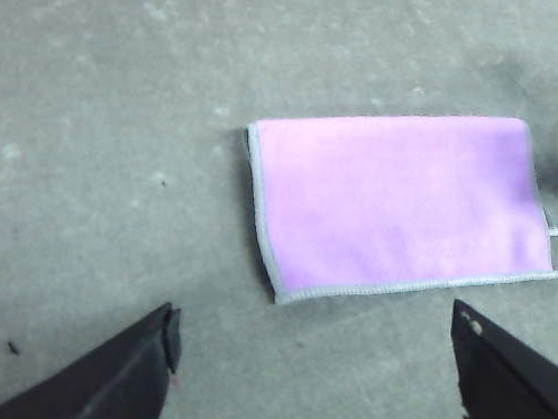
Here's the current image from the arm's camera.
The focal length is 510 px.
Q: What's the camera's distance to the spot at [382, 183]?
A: around 352 mm
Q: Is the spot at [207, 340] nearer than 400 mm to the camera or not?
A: yep
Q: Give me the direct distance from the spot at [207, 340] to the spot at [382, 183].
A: around 161 mm
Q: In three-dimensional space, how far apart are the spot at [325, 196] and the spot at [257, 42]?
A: around 139 mm
